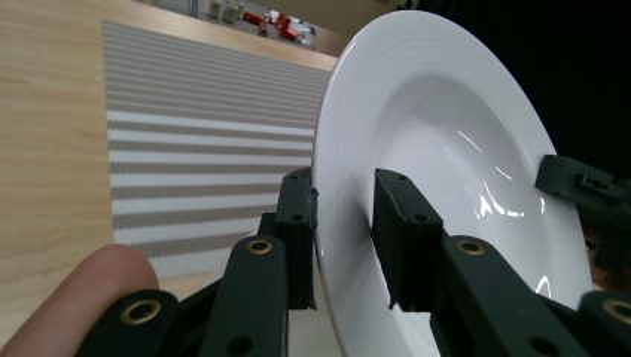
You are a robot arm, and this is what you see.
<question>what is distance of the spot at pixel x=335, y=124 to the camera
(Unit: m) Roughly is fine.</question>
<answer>0.10 m</answer>
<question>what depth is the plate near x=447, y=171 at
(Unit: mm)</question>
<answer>176 mm</answer>
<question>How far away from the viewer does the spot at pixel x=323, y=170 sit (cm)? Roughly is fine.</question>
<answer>9 cm</answer>
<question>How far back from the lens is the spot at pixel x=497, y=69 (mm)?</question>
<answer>188 mm</answer>
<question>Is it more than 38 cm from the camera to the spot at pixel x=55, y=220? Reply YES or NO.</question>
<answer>NO</answer>
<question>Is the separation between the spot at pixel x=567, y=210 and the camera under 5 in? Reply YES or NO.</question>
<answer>NO</answer>
